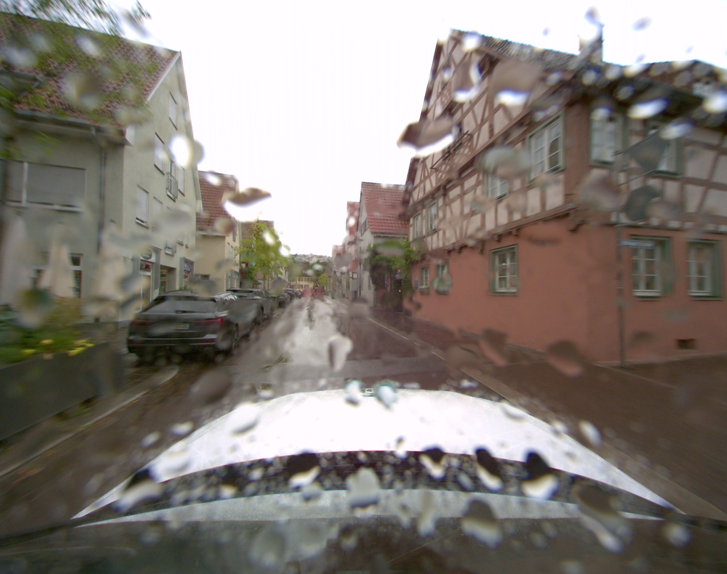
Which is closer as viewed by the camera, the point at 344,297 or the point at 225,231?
the point at 225,231

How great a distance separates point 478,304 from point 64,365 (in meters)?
8.82

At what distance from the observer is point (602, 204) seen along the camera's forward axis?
5.52 m

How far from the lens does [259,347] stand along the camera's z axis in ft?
23.2

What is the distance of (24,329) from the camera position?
123 inches

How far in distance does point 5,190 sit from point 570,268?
8.73 metres

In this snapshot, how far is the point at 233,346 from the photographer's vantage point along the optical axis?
215 inches

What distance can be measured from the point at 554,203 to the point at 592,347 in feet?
9.87

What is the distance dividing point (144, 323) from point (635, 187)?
9.07 metres

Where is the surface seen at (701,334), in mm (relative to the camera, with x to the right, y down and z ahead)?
(7159, 1036, 5855)

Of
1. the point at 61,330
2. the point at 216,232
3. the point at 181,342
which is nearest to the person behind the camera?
the point at 61,330

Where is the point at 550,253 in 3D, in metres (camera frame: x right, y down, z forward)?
(4.05, -0.71, 6.06)

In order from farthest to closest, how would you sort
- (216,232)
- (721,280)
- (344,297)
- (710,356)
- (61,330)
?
(344,297)
(216,232)
(721,280)
(710,356)
(61,330)

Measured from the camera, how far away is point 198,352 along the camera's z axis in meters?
5.31

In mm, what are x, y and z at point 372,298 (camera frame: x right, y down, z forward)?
(285, 1002, 21861)

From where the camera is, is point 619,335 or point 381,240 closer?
point 619,335

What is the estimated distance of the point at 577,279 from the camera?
17.9 feet

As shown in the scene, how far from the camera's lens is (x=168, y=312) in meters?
5.24

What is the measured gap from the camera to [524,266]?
6739 mm

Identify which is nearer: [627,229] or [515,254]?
[627,229]

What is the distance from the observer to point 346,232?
43.7 metres

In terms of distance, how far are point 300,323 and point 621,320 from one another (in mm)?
10541

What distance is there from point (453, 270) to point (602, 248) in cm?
480
